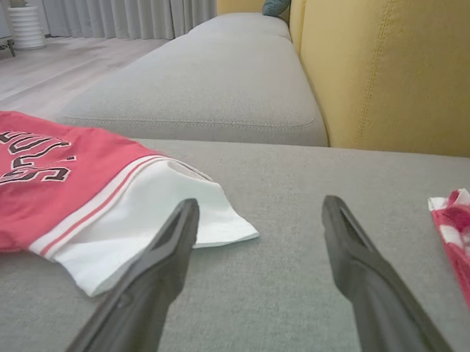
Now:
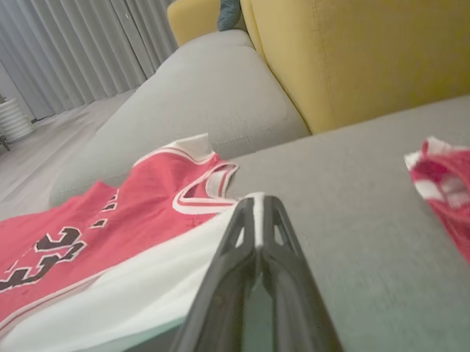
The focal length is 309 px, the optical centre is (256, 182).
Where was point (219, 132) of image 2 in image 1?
[246, 113]
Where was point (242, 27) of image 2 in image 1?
[285, 18]
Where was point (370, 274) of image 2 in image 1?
hidden
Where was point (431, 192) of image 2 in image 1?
[453, 238]
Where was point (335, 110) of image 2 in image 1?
[363, 132]
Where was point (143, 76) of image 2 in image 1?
[171, 31]
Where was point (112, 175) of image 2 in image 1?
[128, 118]
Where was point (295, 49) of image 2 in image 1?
[345, 60]
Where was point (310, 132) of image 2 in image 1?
[329, 144]
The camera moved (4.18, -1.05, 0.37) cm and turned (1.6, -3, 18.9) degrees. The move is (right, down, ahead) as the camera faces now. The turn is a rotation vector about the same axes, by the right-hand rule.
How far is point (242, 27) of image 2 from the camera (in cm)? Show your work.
Match in image 1: (285, 18)
Lens distortion: small
Without the rotation = (285, 18) rotated by (-1.6, 3, -18.9) degrees = (248, 25)
Shift in x = 248 - 242 = 6 px, too small to triangulate
Depth: about 221.3 cm
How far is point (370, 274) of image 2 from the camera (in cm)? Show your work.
Match in image 1: hidden, so can't triangulate
Depth: about 19.4 cm
